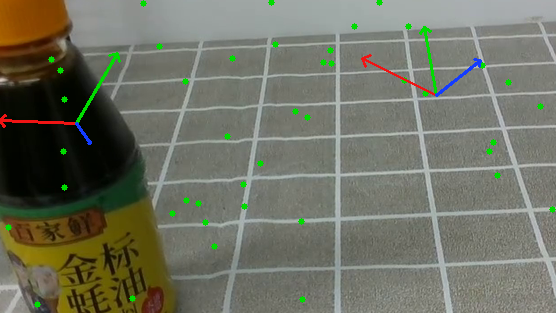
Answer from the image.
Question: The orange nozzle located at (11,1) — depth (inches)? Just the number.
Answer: 10.2

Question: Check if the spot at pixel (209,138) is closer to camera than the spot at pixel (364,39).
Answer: yes

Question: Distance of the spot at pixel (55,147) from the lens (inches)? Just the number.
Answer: 11.0

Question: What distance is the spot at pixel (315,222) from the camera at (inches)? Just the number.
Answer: 15.7

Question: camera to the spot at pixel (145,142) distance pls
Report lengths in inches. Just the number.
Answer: 18.8

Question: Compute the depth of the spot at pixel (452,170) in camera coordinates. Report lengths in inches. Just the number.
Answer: 16.7

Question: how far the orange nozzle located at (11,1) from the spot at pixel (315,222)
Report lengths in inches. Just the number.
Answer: 7.4

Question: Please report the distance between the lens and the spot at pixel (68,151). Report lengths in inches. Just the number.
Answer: 11.1

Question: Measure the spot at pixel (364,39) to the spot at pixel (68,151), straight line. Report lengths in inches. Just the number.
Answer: 12.8

